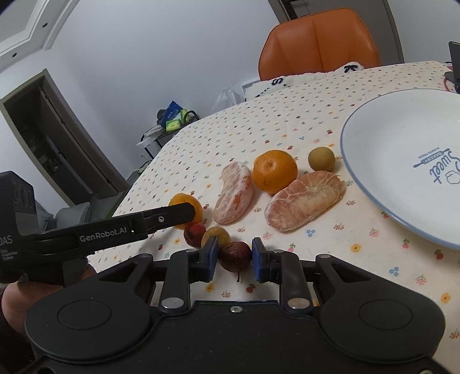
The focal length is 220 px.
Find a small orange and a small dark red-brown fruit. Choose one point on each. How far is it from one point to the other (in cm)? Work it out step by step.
Small orange: pixel (275, 168), depth: about 18.9 cm
Small dark red-brown fruit: pixel (194, 231), depth: about 19.9 cm
Offset in the image plane: about 9.5 cm
Depth offset = 19.9 - 18.9 = 1.0 cm
Distance = sqrt(offset in the image plane^2 + depth offset^2) = sqrt(9.5^2 + 1.0^2) = 9.6 cm
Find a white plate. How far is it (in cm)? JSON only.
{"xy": [400, 142], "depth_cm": 16.7}
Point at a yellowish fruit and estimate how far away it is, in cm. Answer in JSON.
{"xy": [321, 158], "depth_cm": 19.1}
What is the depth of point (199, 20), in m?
1.276
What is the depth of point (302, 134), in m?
0.266
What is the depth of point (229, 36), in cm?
134.7
